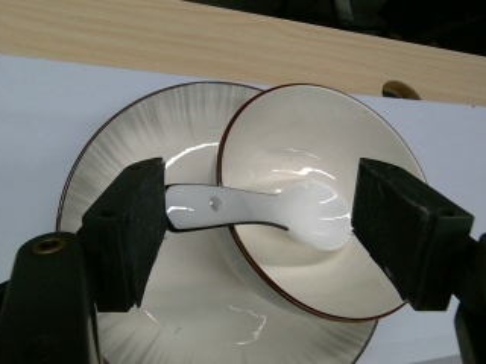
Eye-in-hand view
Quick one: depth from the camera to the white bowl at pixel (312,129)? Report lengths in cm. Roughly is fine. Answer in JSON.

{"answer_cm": 19}

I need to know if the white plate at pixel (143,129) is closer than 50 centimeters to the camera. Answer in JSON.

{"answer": true}

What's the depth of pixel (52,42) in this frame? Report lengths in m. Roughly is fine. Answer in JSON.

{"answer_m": 0.25}

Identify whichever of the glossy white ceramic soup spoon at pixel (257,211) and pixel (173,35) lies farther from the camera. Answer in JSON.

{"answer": "pixel (173,35)"}

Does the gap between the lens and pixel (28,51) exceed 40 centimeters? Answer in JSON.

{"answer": false}

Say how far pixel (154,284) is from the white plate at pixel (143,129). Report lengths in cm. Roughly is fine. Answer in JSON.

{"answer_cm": 9}

